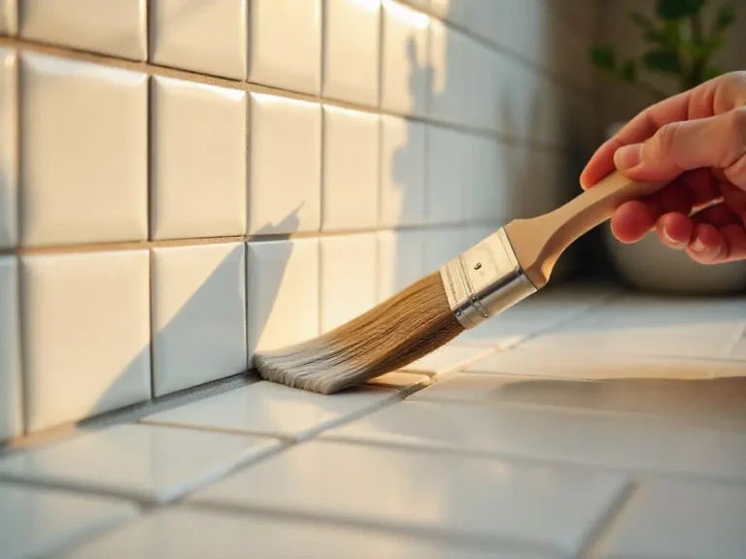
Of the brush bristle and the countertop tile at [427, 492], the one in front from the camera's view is the countertop tile.
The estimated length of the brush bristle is 75 mm.
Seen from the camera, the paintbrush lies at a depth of 550 mm.
